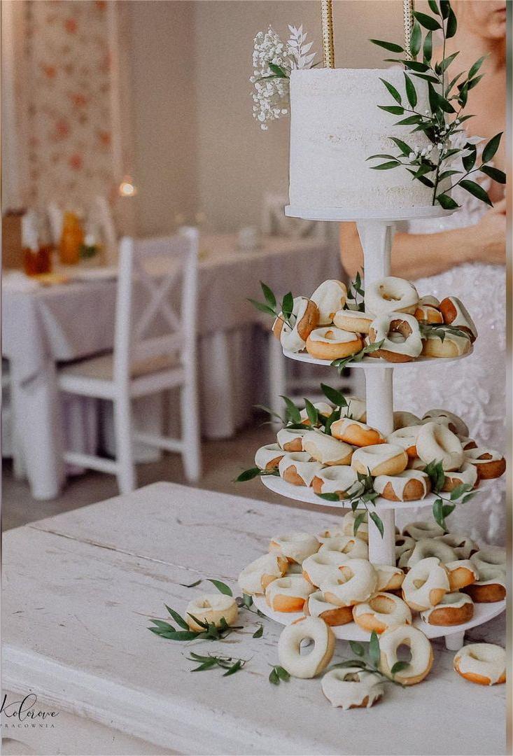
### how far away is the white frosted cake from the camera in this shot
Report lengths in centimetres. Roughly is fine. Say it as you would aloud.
One hundred eighty centimetres

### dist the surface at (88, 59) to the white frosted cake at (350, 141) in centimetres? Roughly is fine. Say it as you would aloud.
Four hundred ninety-five centimetres

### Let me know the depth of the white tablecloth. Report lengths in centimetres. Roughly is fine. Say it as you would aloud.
Four hundred sixty-six centimetres

